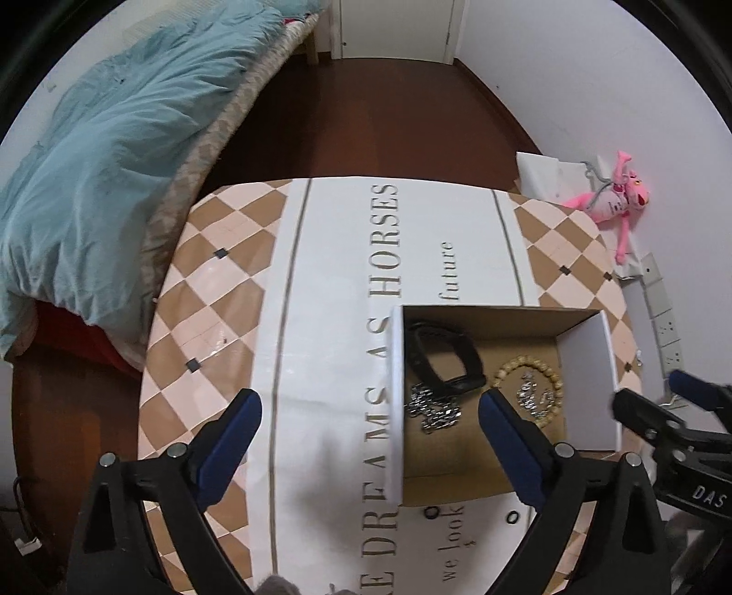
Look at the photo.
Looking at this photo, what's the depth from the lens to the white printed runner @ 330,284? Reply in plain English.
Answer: I'd estimate 252mm.
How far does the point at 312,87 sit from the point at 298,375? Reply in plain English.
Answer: ~1724mm
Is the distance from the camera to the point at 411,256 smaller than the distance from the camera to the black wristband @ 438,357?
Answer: no
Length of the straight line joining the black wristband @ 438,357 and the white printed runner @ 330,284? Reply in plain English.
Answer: Estimated: 115mm.
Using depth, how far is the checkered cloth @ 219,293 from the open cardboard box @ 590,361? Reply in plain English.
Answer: I get 346mm.
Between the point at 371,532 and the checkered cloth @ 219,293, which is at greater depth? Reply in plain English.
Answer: That would be the checkered cloth @ 219,293.
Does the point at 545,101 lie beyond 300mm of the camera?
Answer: yes
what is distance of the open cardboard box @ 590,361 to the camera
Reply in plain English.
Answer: Somewhere near 181mm.
